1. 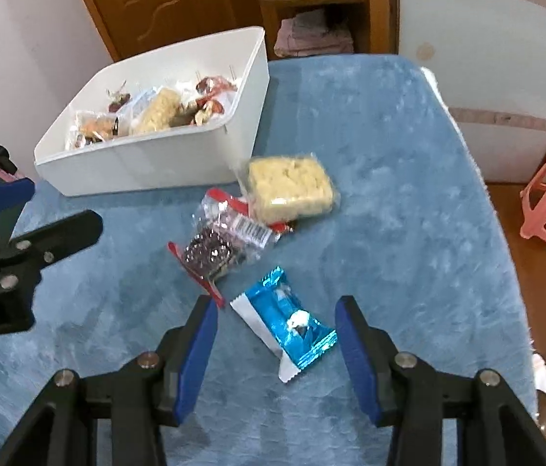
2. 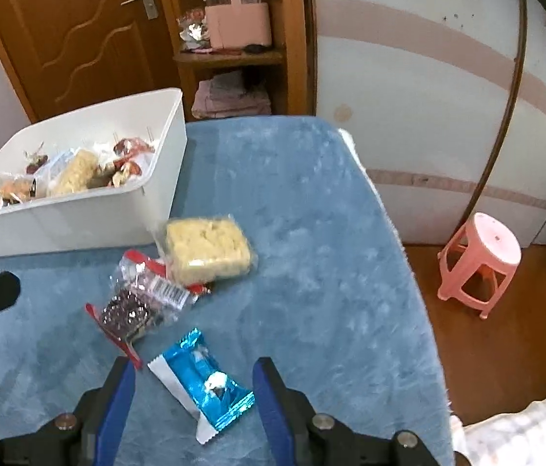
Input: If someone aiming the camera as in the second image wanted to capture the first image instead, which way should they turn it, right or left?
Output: Left
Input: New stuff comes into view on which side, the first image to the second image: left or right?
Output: Right
